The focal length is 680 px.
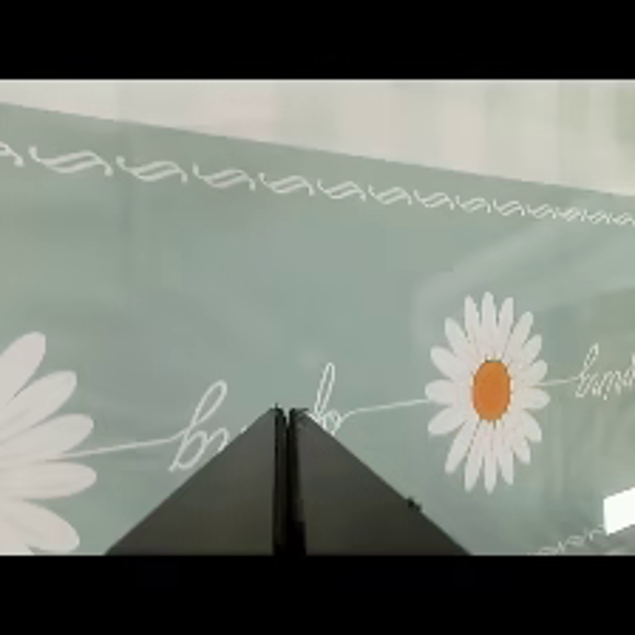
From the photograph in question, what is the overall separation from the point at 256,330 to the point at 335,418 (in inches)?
2.62

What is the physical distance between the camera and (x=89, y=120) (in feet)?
0.893

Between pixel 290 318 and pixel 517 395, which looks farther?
pixel 517 395

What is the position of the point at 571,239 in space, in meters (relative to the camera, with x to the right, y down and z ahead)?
(0.194, -0.063, 0.481)

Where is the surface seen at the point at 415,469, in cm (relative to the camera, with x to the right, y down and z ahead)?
(6.7, 8.0, 38.5)

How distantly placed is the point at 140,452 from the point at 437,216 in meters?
0.219

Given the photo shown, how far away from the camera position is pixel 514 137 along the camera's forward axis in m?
0.441

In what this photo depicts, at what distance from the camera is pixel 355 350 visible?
358 millimetres

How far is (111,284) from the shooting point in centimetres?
27.7

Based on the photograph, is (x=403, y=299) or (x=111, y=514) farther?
(x=403, y=299)

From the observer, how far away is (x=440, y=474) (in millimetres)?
398

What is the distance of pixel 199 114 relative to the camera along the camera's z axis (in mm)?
302

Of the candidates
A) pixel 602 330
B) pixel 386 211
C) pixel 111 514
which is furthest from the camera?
pixel 602 330

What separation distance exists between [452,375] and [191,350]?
174 millimetres

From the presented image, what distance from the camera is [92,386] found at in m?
0.272

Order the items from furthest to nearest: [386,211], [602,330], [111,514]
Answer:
1. [602,330]
2. [386,211]
3. [111,514]

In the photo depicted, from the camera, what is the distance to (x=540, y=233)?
1.502ft

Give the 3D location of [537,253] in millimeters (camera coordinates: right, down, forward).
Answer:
(162, -50, 456)

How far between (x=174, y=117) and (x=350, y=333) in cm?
13.8

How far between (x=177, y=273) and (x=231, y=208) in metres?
0.042

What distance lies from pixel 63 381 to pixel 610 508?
425mm

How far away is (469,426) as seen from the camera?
1.355 feet

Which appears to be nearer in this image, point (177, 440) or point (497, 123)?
point (177, 440)
